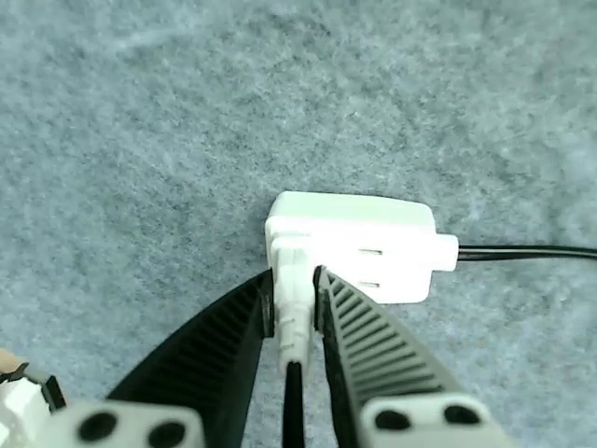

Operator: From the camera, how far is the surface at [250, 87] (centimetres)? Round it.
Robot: 11 centimetres
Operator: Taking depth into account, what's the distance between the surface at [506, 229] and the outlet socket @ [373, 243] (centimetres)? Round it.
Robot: 4 centimetres
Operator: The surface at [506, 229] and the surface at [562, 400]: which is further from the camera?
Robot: the surface at [562, 400]
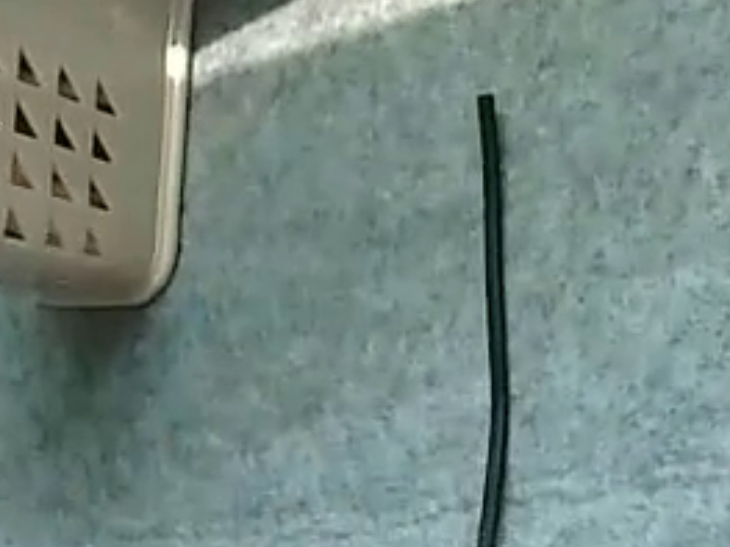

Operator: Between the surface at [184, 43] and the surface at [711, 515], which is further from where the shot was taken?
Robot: the surface at [184, 43]
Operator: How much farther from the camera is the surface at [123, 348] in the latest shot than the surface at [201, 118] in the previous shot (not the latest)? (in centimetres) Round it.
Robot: 31 centimetres
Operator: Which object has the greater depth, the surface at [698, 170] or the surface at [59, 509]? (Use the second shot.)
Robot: the surface at [59, 509]
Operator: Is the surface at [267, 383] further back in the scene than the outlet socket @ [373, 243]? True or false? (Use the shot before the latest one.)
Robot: true
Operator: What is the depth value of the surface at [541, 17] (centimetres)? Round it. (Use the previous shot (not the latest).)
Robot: 9 centimetres
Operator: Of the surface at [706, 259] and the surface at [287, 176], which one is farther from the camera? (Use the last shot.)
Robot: the surface at [287, 176]
